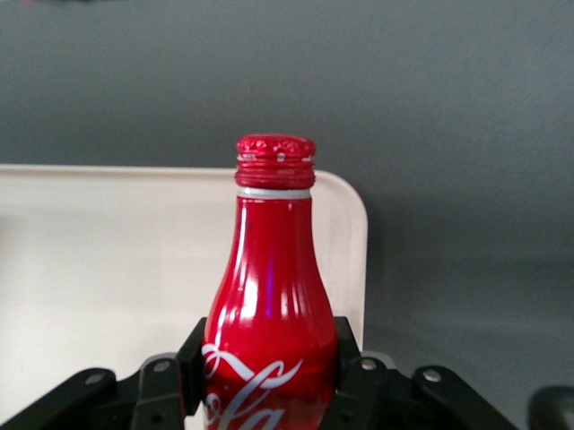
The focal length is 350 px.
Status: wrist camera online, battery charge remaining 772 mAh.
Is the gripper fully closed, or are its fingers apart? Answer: Its fingers are apart, with one on either side of the red object.
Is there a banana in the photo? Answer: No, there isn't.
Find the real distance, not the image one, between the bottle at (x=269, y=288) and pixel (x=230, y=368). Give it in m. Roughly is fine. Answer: 0.03 m
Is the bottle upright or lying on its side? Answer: The bottle is upright.
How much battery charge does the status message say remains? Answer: The status message says 772 mAh remains.
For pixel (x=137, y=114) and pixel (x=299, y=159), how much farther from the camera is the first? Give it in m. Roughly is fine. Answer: 0.15 m
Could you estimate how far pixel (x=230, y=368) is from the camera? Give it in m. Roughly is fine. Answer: 0.11 m
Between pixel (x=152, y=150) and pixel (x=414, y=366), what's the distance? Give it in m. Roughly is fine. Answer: 0.23 m
